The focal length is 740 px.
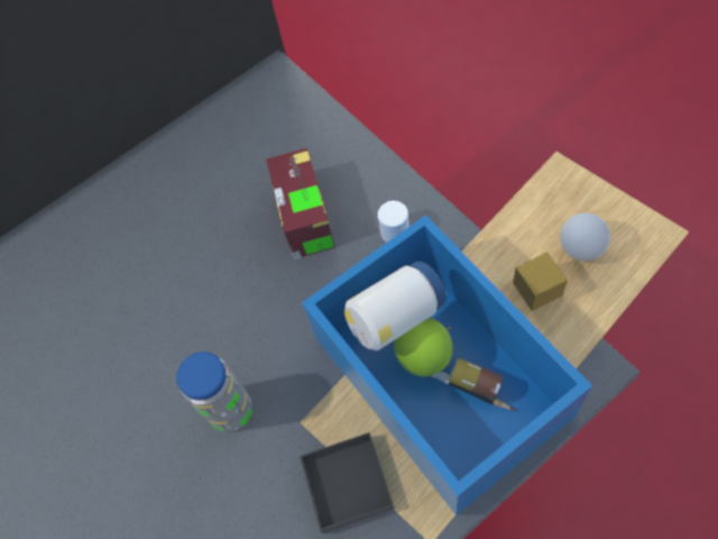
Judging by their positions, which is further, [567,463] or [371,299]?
[567,463]

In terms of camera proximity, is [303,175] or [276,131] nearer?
[303,175]

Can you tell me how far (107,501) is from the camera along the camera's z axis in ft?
3.15

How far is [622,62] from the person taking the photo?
7.422 feet

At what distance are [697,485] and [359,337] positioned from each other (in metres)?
1.15

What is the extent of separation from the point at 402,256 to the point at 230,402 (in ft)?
0.96

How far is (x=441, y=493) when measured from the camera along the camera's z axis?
0.90 meters

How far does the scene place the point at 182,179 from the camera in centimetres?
119.0

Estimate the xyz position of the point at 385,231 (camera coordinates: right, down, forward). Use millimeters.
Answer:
(38, -54, 1067)

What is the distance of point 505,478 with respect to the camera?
0.92m

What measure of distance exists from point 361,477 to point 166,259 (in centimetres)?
44.6

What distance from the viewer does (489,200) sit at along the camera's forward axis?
2081mm

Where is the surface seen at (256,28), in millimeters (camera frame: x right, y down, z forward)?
(-171, -401, 1232)

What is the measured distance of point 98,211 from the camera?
3.861 feet

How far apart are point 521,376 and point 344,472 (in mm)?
262

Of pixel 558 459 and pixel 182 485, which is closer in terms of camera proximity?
pixel 182 485

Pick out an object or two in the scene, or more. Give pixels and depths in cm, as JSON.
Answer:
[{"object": "jar", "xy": [214, 391], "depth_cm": 86.4}, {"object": "ball", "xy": [585, 237], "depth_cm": 99.6}, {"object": "block", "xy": [540, 281], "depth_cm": 98.5}]

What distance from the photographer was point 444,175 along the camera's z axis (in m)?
2.14
